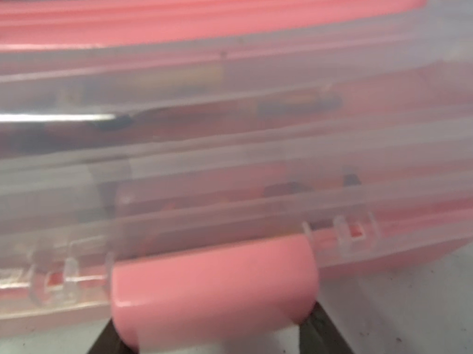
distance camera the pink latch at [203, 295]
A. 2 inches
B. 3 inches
B
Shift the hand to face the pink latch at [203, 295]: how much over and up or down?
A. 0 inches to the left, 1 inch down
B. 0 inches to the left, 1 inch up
B
